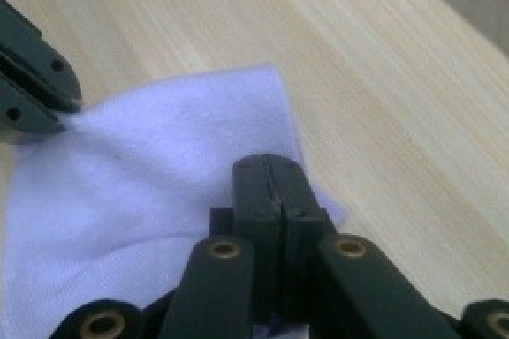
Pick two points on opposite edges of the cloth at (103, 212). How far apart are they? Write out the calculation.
Physical size ≈ 9.4 cm
Opposite edges: (2, 267), (290, 112)
Apparent size = √((290 − 2)² + (267 − 112)²) = 327 px
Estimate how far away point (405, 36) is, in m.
0.15
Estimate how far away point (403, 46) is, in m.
0.14
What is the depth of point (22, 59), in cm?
8.8
